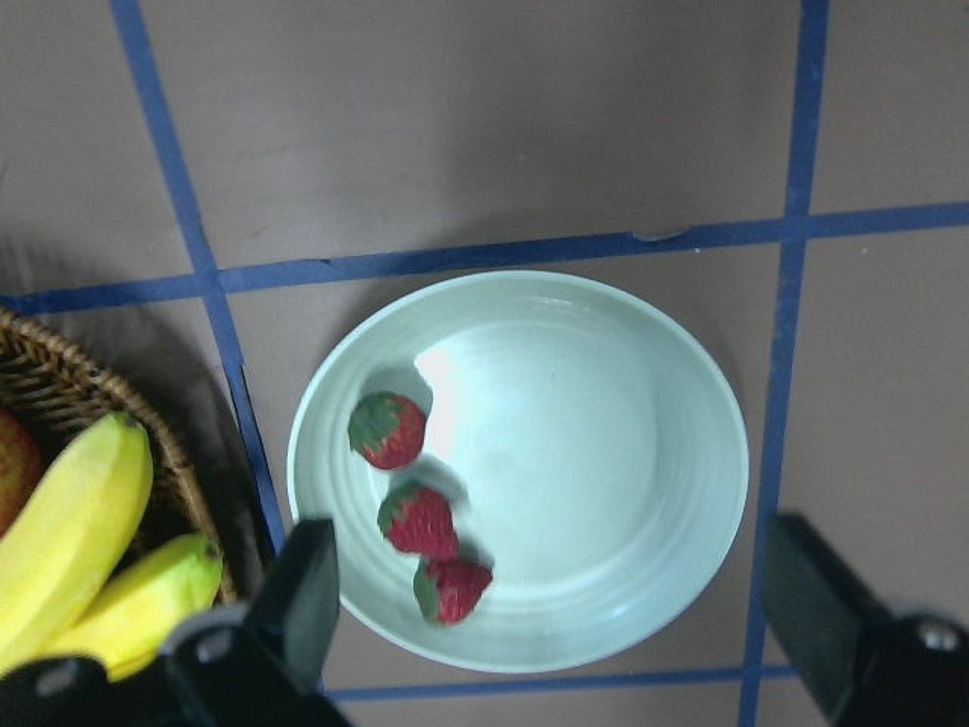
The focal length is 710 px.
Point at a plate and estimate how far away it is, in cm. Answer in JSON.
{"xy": [586, 438], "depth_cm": 31.3}
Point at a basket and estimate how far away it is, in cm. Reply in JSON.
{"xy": [55, 386], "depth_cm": 30.5}
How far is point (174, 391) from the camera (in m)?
0.312
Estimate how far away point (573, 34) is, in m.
0.251
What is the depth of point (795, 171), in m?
0.270
